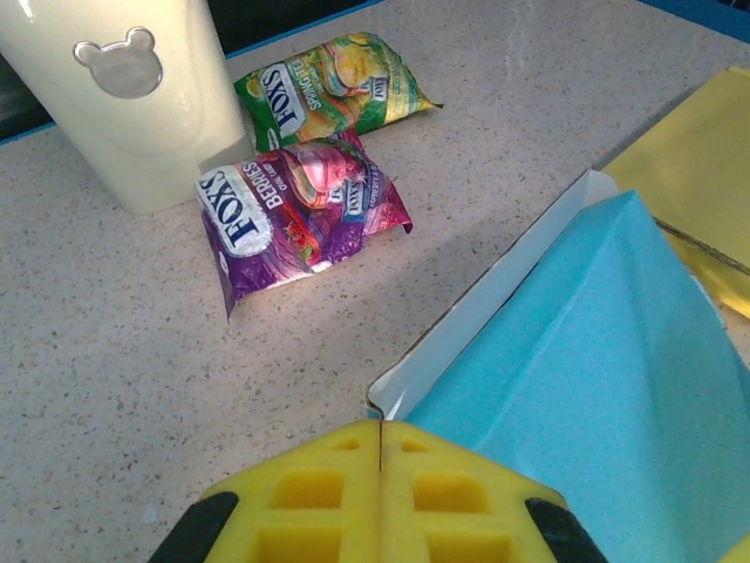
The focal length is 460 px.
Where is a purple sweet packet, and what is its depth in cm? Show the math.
Location: (287, 211)
Edge pixels: (211, 247), (378, 169)
Span in pixels = √((378 − 211)² + (247 − 169)²) = 184 px
Actual span ≈ 12.9 cm
Depth = focal length × actual span ÷ span in pixels = 460 × 12.9 ÷ 184 = 32.2 cm
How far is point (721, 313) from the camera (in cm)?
28.2
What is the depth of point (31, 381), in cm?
29.2
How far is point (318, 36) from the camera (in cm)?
52.9
